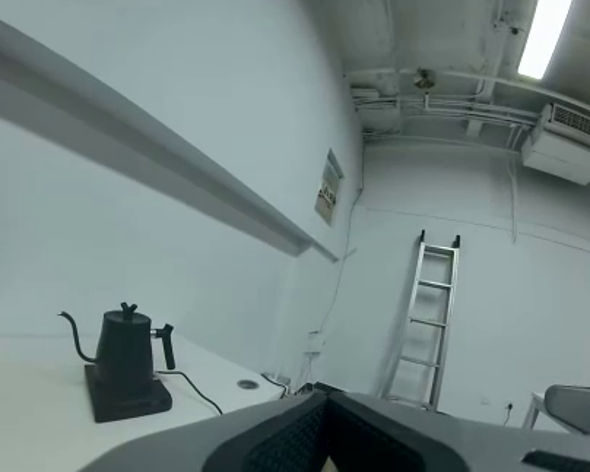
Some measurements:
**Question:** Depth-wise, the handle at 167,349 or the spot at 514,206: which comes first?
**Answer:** The handle at 167,349.

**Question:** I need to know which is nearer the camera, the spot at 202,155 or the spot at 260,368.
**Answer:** The spot at 202,155.

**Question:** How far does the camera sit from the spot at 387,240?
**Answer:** 2271 mm.

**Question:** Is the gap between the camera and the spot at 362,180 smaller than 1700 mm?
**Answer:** Nope.

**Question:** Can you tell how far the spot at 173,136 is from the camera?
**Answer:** 730 mm.

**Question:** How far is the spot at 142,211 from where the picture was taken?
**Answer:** 779 mm.

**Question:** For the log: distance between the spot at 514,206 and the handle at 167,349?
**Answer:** 3055 mm.

